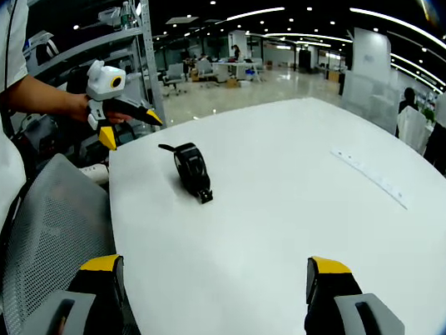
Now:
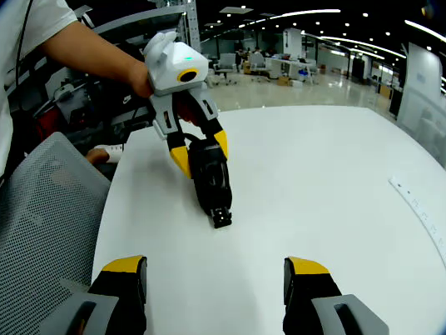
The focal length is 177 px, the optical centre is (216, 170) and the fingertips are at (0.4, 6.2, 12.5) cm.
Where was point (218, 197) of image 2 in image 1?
[200, 180]
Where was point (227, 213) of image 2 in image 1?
[209, 191]
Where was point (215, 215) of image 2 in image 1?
[201, 194]
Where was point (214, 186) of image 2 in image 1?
[197, 174]
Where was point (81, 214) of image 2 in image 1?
[92, 222]
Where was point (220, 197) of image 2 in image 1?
[202, 180]
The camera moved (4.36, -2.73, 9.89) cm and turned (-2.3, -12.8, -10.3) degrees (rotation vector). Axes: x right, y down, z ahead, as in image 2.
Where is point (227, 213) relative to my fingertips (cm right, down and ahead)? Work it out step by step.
Same point in image 1: (209, 191)
Lens distortion: small
With the camera's turn undone = (209, 191) rotated by (2.3, 12.8, 10.3) degrees = (246, 186)
Disparity in y = 186 - 213 = -27 px
Pixels from centre = 186 - 170 = 16 px
Depth = (focal length · move down - pixels from centre · move ahead) / disparity = (177 · (-2.73) - 16 · 9.89) / (-27) = (-483.21 - 158.24) / (-27) = -641.45 / (-27) = 23.8 cm
Right of the camera = (x - centre x) · depth / focal length = (227 - 216) · 23.8 / 177 = 1.5 cm
Down from the camera = (y - centre y) · depth / focal length = (213 - 170) · 23.8 / 177 = 5.8 cm
From the fingertips = (right, down, depth) - fingertips = (1.5, 5.8, 23.8) - (0.4, 6.2, 12.5) = (1.1, -0.4, 11.3) cm
Between the fingers? no
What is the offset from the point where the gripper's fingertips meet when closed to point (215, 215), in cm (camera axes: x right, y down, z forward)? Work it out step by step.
Same point in image 1: (201, 194)
Lens distortion: small
With the camera's turn undone = (201, 194) rotated by (2.3, 12.8, 10.3) degrees = (237, 187)
Disparity in y = 187 - 215 = -28 px
Pixels from centre = 187 - 170 = 17 px
Depth = (focal length · move down - pixels from centre · move ahead) / disparity = (177 · (-2.73) - 17 · 9.89) / (-28) = (-483.21 - 168.13) / (-28) = -651.34 / (-28) = 23.3 cm
Right of the camera ≈ 0.0 cm
Down from the camera ≈ 6.0 cm
From the fingertips = (right, down, depth) - fingertips = (0.0, 6.0, 23.3) - (0.4, 6.2, 12.5) = (-0.4, -0.2, 10.8) cm
Between the fingers? no
